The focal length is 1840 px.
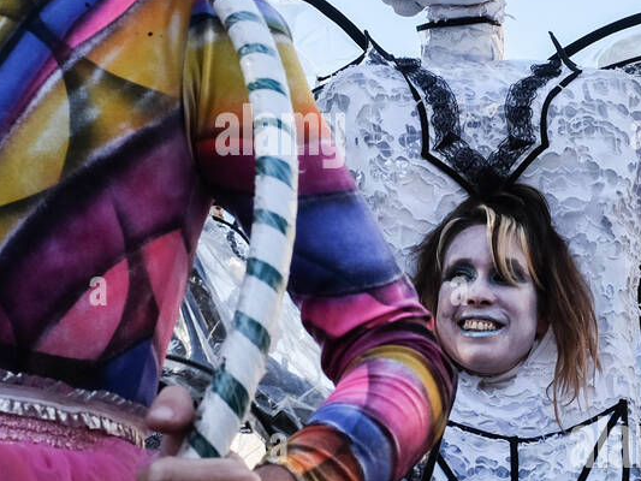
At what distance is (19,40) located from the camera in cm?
144

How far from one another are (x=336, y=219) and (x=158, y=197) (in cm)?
14

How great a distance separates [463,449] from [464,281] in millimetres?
308

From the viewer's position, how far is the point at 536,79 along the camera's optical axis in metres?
3.61

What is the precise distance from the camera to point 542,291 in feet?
11.1

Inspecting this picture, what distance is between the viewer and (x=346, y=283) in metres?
1.42

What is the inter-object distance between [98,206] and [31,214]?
0.05 meters

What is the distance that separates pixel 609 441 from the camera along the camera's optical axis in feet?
10.7

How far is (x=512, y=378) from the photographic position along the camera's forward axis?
333 cm

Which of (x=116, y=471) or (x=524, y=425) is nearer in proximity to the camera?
(x=116, y=471)

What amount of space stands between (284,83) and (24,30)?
250 mm

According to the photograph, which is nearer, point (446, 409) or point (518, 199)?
point (446, 409)

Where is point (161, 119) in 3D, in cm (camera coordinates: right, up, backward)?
(-12, 9, -143)

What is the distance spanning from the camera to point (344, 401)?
1325 mm

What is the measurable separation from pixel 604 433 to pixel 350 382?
77.7 inches

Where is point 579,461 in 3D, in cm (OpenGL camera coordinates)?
(45, -38, -322)

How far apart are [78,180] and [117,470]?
0.72ft

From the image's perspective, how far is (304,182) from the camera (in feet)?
4.74

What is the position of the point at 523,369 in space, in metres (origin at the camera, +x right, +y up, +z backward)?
(0.37, -0.23, -3.33)

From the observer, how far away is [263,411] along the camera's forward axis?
3.30m

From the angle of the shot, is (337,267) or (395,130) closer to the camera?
(337,267)
